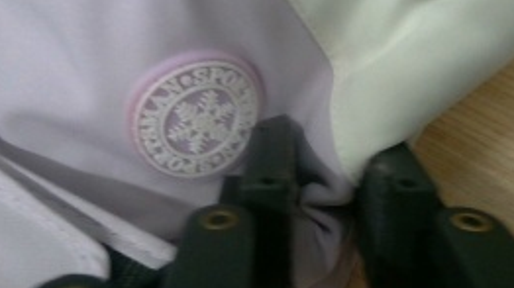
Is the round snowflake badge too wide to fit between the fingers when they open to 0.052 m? no
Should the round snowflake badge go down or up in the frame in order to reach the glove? up
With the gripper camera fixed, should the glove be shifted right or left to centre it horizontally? right
